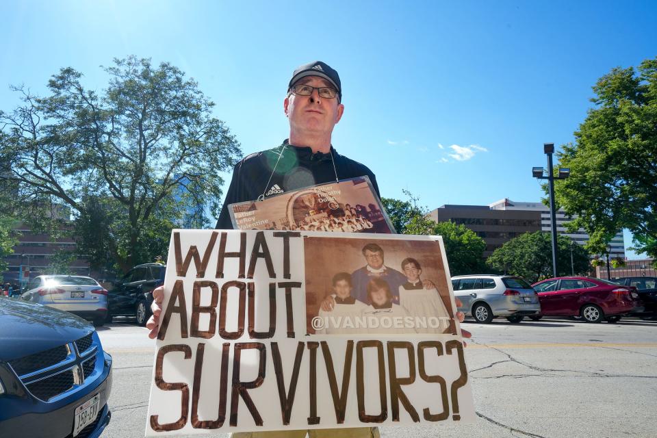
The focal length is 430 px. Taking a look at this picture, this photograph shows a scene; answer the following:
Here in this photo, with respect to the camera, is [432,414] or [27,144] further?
[27,144]

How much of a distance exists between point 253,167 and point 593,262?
34782 mm

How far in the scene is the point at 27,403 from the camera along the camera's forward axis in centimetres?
243

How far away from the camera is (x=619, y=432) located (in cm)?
369

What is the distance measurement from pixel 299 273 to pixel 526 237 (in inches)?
2967

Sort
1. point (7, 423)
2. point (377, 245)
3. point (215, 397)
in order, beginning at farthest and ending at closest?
point (7, 423) → point (377, 245) → point (215, 397)

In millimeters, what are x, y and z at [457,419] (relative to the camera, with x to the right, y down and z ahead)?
(490, 764, 1637)

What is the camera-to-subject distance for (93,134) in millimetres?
22312

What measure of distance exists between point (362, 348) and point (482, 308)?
13158 mm

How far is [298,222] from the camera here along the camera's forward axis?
6.20 ft

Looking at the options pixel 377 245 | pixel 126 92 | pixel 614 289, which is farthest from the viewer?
pixel 126 92

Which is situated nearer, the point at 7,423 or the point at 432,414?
the point at 432,414

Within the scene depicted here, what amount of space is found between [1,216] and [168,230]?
8.18 metres

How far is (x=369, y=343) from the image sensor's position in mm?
1672

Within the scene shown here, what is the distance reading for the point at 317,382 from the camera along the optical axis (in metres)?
1.59

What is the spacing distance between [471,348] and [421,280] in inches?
263

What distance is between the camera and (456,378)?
5.52 ft

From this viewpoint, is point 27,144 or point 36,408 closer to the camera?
point 36,408

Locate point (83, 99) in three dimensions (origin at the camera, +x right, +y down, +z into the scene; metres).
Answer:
(-12.96, -6.32, 22.80)

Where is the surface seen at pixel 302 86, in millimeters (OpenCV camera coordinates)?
(-125, -646, 2100)

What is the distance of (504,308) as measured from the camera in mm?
13164

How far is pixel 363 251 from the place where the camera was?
1.81 m

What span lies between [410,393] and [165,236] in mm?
24653
